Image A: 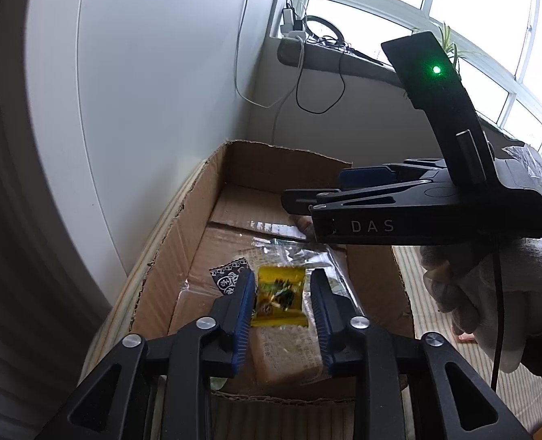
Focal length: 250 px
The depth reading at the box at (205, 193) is 24.4 cm.
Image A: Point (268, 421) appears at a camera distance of 13.1 cm.
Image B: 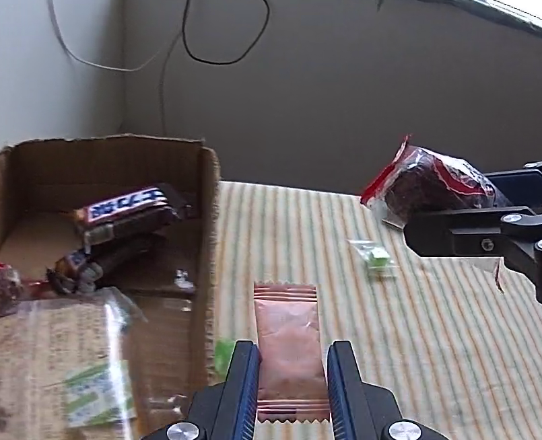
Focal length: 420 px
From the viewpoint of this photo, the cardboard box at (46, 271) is 22.7 cm away.
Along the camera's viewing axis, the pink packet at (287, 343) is 12.4 cm out.
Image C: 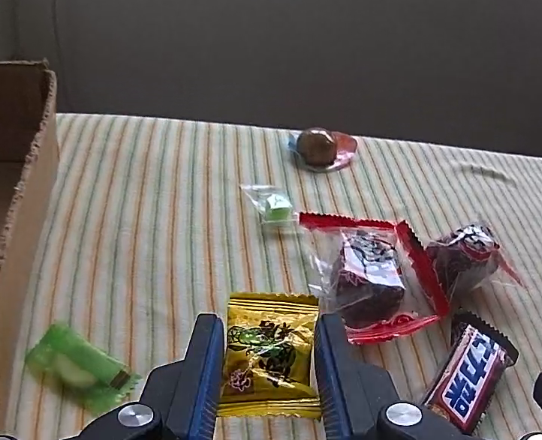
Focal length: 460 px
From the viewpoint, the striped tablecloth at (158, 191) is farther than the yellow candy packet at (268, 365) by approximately 13.7 cm.
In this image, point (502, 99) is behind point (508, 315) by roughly 55.6 cm.
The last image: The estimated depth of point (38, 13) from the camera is 57.2 cm.
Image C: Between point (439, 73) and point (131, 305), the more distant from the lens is point (439, 73).
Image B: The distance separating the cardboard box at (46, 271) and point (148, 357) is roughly 8.5 cm.
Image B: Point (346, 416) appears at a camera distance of 8.4 cm.
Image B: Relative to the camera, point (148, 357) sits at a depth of 21.2 cm.
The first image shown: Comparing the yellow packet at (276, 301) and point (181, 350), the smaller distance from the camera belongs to point (181, 350).
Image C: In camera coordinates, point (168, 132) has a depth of 29.7 cm.
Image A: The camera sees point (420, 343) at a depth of 6.4 cm.
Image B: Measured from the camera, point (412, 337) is 24.7 cm away.
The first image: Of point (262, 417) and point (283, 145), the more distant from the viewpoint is point (283, 145).
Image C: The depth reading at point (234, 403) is 11.3 cm.
